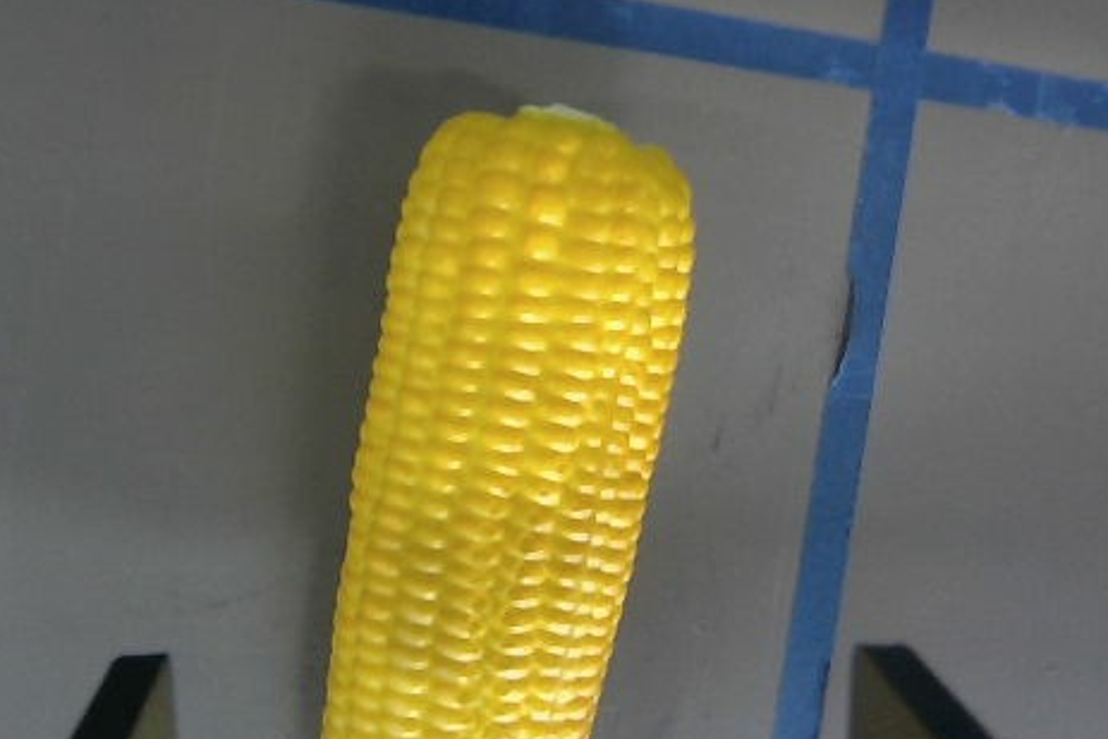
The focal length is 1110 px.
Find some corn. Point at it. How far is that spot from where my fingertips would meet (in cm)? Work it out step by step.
Where the fingertips would meet: pixel (501, 676), depth ≈ 16.0 cm
Corn: pixel (539, 273), depth ≈ 17.1 cm
Forward = object depth - fingertip depth = 17.1 - 16.0 = 1.1 cm
Right of the fingertips ≈ 0.7 cm
Down from the fingertips ≈ -5.8 cm
Total distance = sqrt(forward^2 + right^2 + down^2) = sqrt(1.1^2 + 0.7^2 + (-5.8)^2) = 5.9 cm
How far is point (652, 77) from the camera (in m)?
0.216
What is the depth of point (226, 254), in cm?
21.0
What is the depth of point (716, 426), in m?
0.221
